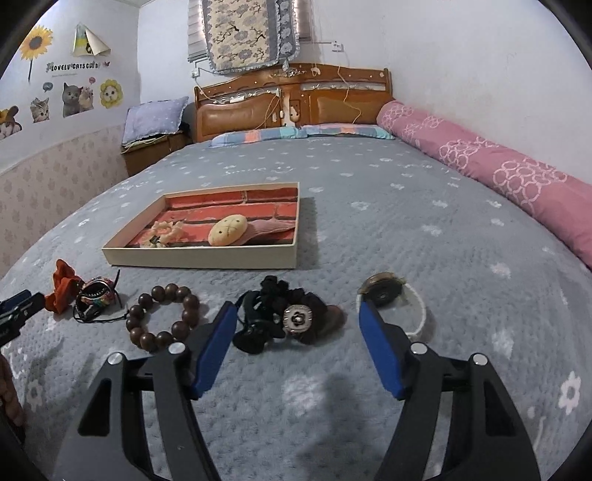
| farther from lens, the round metal ornament located at <292, 315> or the dark disc located at <383, 288> | the dark disc |
| the round metal ornament located at <292, 315> breadth | 24 mm |
| depth at the shallow tray located at <200, 257> | 275 mm |
